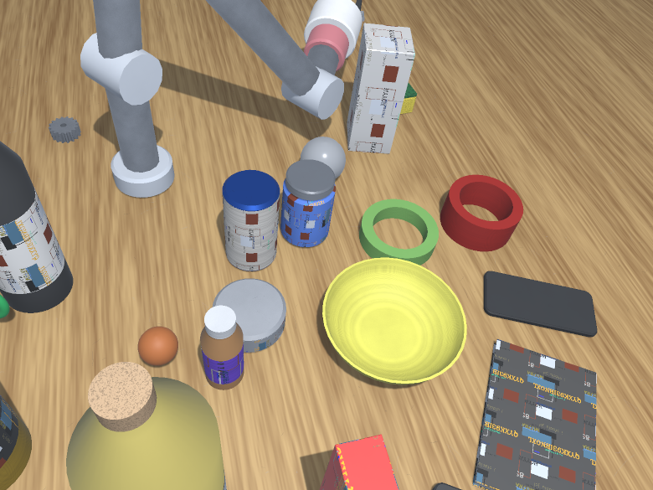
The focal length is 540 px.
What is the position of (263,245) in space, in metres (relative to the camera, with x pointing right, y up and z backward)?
(-0.077, 0.000, -0.660)

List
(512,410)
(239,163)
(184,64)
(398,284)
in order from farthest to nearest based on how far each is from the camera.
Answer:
(184,64), (239,163), (398,284), (512,410)

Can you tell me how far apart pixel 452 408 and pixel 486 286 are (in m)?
0.18

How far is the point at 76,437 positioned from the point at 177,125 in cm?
63.7

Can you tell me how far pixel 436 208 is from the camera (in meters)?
0.81

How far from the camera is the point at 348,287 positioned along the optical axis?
67.3 centimetres

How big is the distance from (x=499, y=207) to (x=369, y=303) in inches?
10.35

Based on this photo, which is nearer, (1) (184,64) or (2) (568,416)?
(2) (568,416)

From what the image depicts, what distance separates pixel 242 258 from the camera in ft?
2.21

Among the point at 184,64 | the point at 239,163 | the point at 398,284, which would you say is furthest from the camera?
the point at 184,64

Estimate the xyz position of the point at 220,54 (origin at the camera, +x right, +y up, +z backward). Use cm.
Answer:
(-19.4, 34.9, -99.8)

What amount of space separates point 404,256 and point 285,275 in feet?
0.52

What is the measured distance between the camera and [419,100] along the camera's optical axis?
0.97 m

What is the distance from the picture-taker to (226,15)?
0.64 m

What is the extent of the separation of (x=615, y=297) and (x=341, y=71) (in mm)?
599

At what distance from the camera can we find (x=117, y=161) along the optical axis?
749 millimetres

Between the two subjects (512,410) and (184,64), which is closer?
(512,410)

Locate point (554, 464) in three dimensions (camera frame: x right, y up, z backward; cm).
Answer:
(24.0, -23.1, -57.0)

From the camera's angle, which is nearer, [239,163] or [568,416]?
[568,416]

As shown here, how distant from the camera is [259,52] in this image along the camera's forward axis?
694mm

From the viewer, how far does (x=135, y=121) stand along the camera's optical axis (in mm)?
676

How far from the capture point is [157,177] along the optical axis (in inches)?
29.17

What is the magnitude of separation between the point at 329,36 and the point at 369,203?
0.836ft
